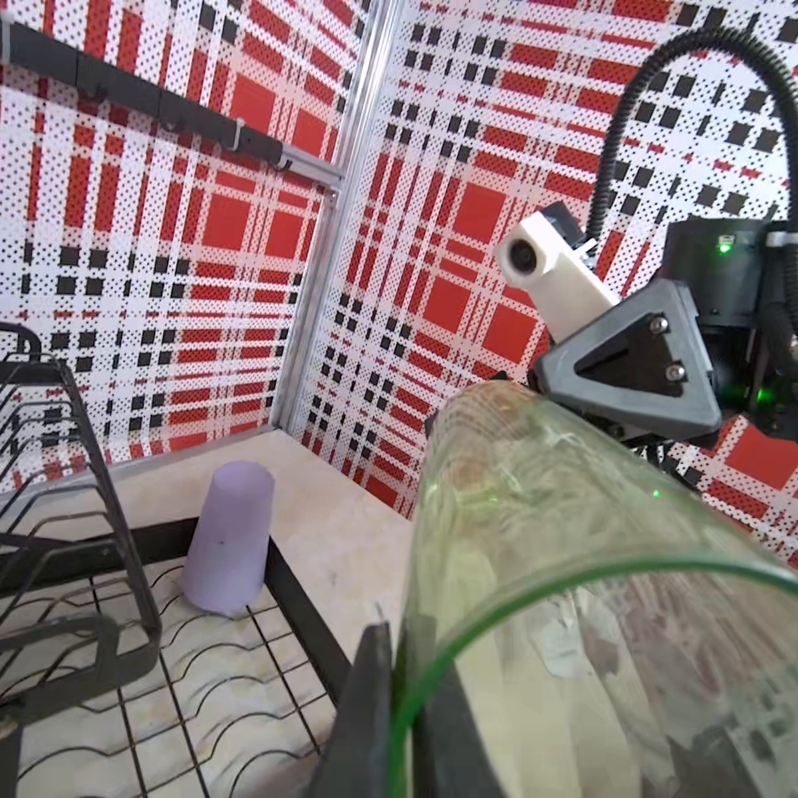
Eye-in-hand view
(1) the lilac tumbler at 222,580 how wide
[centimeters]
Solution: Width-wise, the lilac tumbler at 222,580 comes in at 7.2 centimeters.
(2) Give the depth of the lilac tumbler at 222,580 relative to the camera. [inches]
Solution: The depth of the lilac tumbler at 222,580 is 18.2 inches.
